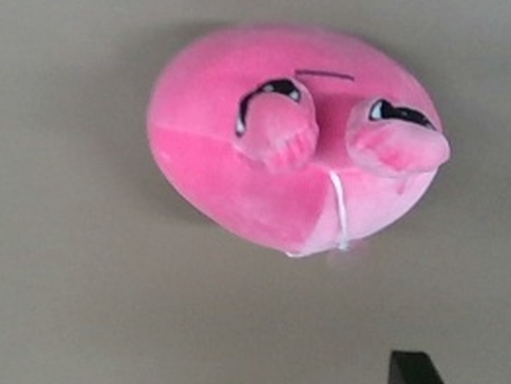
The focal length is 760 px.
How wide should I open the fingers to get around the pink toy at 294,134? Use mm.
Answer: approximately 177 mm
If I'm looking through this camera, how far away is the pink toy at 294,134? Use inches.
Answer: approximately 15.2 in
